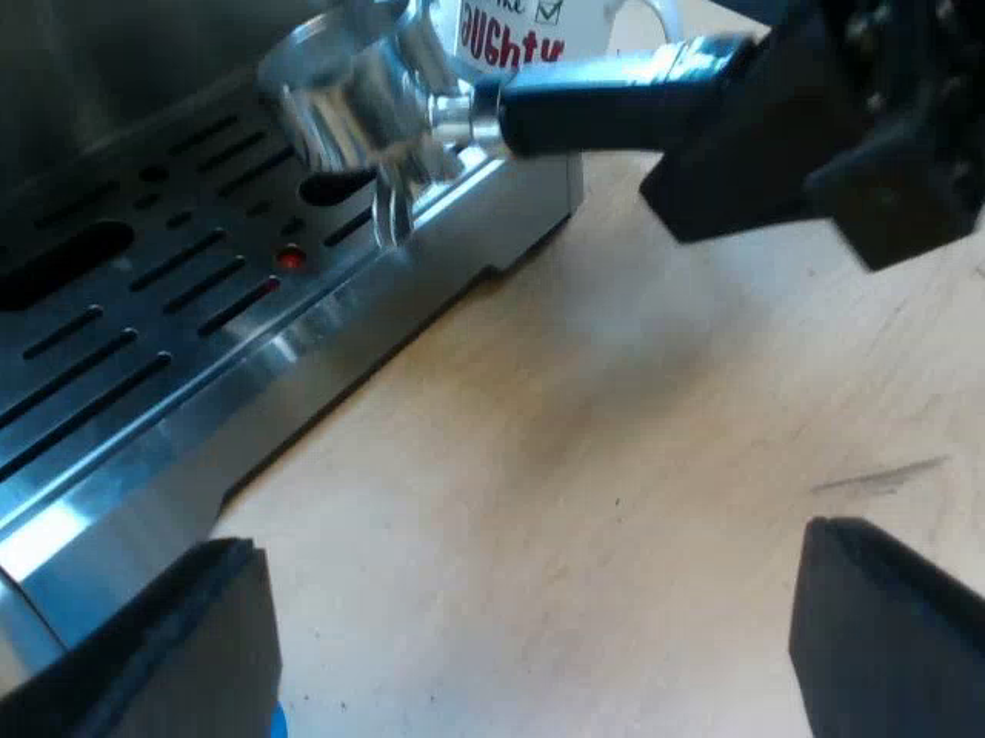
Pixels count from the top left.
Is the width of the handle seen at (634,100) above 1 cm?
Yep.
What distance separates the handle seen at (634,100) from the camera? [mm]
It's 239 mm away.
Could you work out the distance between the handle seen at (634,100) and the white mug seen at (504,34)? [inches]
Looks like 9.8 in.
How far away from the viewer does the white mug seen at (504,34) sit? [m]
0.463 m.
